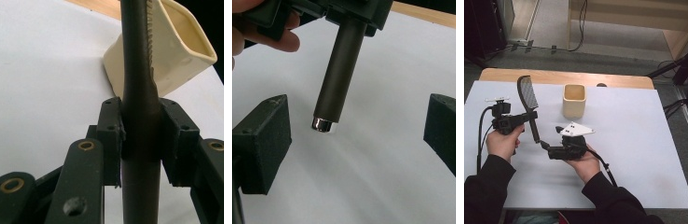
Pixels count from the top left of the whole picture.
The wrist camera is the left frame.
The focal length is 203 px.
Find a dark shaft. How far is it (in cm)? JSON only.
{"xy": [140, 93], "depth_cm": 8.6}
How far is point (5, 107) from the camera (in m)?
0.174
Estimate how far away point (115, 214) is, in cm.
19.0
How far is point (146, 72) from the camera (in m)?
0.084
